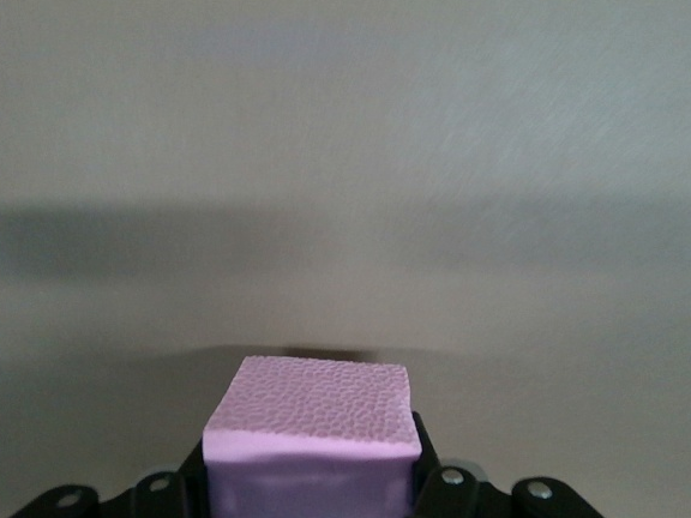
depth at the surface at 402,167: 0.19 metres
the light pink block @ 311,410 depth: 0.13 metres
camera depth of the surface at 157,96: 0.18 metres
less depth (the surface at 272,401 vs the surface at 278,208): the surface at 272,401
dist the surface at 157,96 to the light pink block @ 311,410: 0.13 metres
